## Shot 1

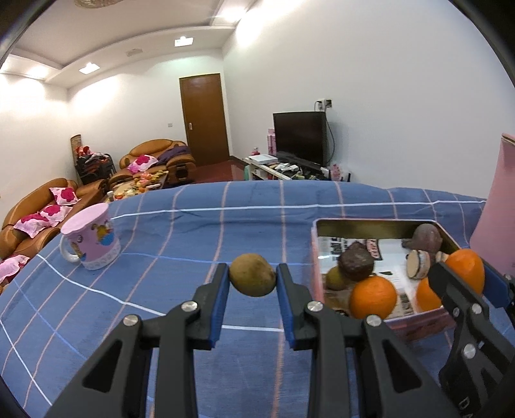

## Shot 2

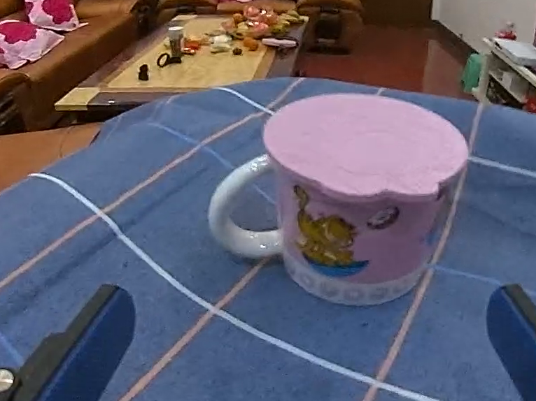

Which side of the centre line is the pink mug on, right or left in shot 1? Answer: left
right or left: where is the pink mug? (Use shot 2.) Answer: right
